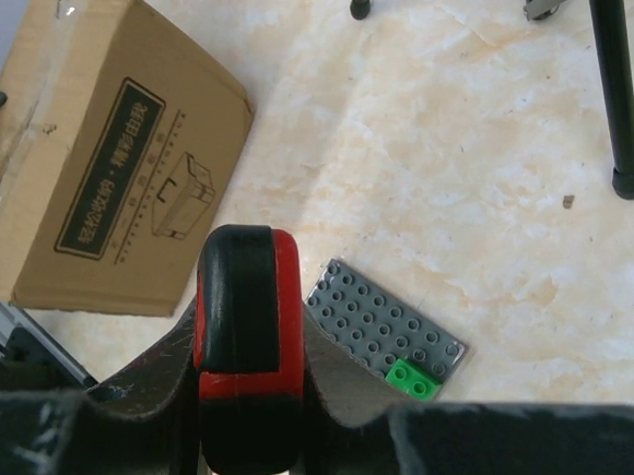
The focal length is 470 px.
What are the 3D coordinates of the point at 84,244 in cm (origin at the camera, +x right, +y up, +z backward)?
(-18.7, -0.5, -36.3)

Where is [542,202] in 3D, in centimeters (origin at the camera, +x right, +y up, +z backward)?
(16.1, 2.5, -35.7)

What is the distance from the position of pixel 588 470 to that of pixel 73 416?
0.117ft

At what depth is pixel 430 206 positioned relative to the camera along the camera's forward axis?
39.2 cm

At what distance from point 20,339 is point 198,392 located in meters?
0.626

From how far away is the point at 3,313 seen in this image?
0.607 meters

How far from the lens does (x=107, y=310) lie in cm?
40.5

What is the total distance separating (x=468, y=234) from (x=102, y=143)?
0.950ft

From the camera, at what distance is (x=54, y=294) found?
1.160ft

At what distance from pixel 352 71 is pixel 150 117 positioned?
19.4 centimetres

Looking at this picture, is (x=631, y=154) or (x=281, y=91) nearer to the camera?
(x=631, y=154)

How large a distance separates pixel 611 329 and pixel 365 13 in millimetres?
333

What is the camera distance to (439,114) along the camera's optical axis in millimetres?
405

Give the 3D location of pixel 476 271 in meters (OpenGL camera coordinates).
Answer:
(0.117, -0.025, -0.366)

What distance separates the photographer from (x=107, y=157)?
0.356 meters

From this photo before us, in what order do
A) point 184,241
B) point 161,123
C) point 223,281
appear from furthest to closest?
point 184,241 → point 161,123 → point 223,281

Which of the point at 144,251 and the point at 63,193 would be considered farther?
the point at 144,251

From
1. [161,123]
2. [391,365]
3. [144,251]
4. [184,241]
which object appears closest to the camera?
[391,365]

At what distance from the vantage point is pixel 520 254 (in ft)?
1.167

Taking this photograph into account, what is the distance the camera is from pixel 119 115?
0.353m

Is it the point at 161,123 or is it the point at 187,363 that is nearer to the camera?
the point at 187,363

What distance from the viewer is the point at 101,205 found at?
0.365 metres

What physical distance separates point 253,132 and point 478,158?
0.732 feet
